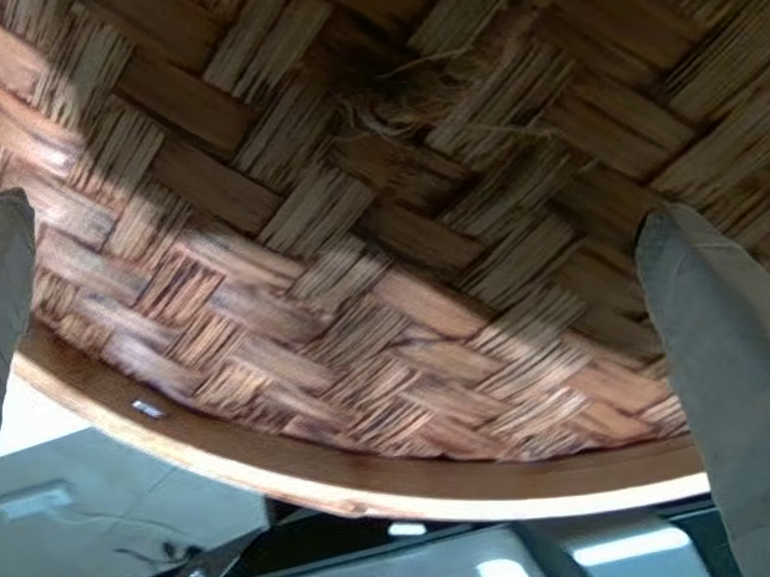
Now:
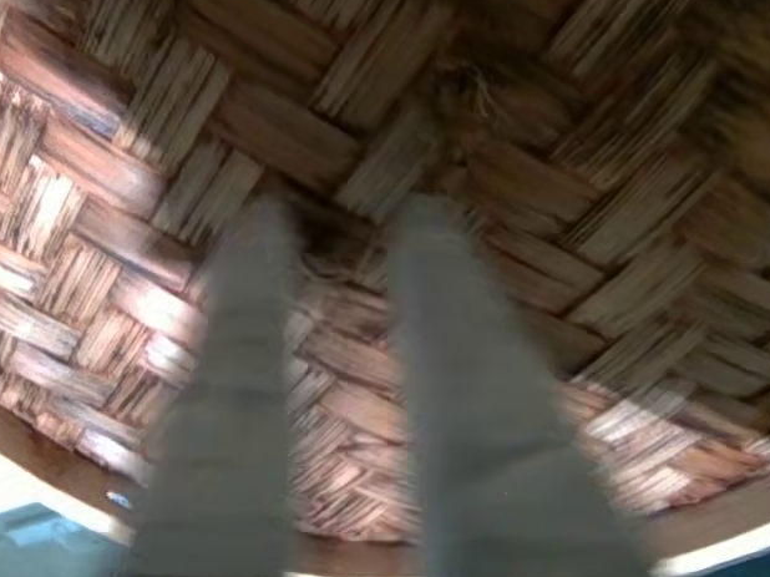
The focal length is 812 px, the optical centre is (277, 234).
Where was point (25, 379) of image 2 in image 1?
[52, 274]
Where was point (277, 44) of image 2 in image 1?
out of view
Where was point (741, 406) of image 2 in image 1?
out of view
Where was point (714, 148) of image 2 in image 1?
out of view
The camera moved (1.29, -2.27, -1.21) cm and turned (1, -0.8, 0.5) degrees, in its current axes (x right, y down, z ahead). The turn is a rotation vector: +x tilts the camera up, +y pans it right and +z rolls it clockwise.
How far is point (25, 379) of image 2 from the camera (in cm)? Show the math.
Match in image 1: (52, 274)
Lens distortion: small
With the camera's turn undone = (52, 274) rotated by (-1, 0.8, -0.5) degrees = (64, 290)
Shift in y = 290 - 379 = -89 px
Pixels from centre = 290 - 234 = 56 px
Depth = (focal length · move down - pixels from centre · move ahead) / shift = (812 · (-2.27) - 56 · (-1.21)) / (-89) = (-1843.24 - (-67.76)) / (-89) = -1775.48 / (-89) = 19.9 cm
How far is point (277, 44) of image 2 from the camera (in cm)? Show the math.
Match in image 1: out of view, so can't triangulate
Depth ≈ 13.0 cm
